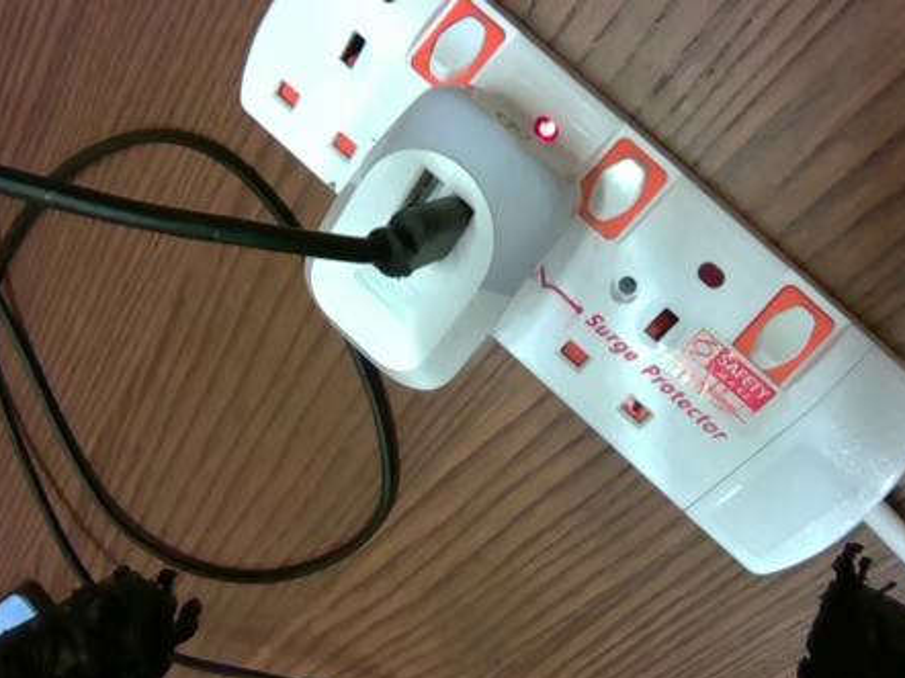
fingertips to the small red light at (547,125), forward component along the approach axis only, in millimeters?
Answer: 102 mm
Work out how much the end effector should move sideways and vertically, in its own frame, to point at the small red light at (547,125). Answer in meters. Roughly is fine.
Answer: Right: 0.01 m; up: 0.06 m
